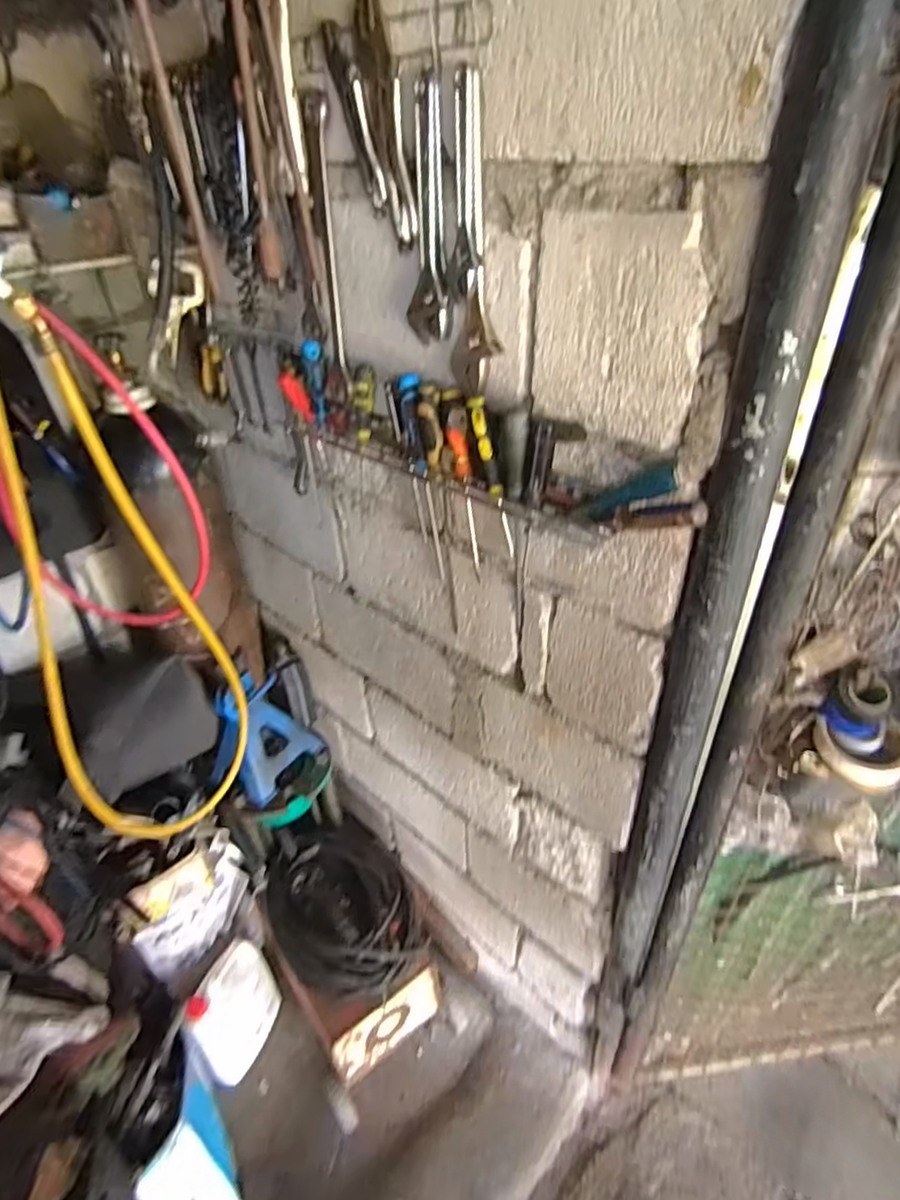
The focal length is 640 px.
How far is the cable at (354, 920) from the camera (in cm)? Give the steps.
Opposite edges: (346, 821), (346, 997)
Real span across the view ≈ 38.4 cm
Span in pixels = 997 - 821 = 176 px
Distance from the camera = focal length · real span / span in pixels = 640 · 38.4 / 176 = 139.6 cm
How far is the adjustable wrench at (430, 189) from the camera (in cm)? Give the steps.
Opposite edges: (430, 68), (428, 343)
Real span across the view ≈ 29.3 cm
Span in pixels = √((430 - 428)² + (343 - 68)²) = 275 px
Distance from the camera = focal length · real span / span in pixels = 640 · 29.3 / 275 = 68.2 cm
